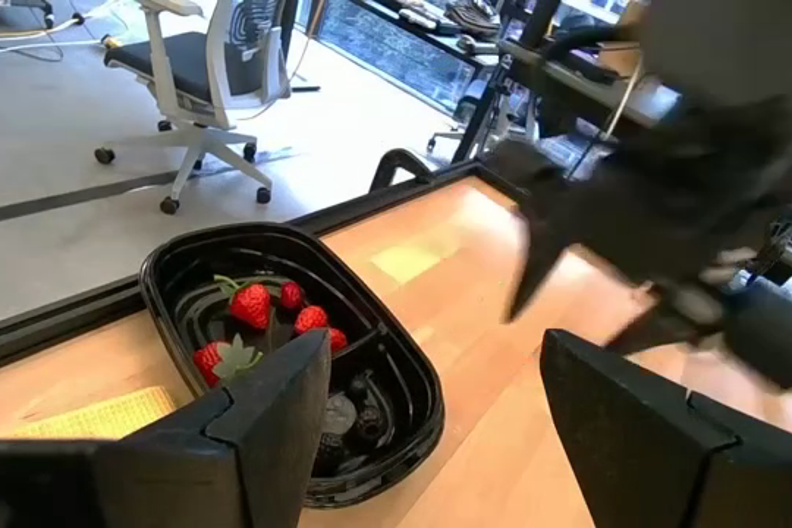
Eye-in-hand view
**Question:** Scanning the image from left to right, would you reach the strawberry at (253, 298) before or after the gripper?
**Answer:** before

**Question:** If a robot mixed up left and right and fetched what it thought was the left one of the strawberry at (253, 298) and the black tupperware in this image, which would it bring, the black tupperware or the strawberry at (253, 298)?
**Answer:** the black tupperware

